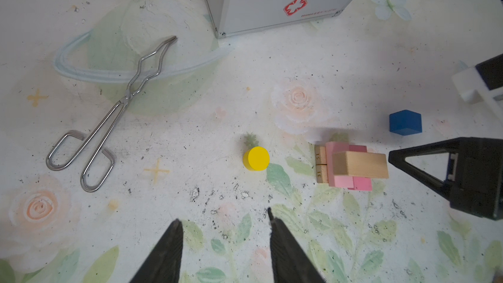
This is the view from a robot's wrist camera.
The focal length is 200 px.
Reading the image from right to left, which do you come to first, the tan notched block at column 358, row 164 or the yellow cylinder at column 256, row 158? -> The tan notched block
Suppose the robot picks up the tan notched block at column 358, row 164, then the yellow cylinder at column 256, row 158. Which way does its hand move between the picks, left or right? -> Left
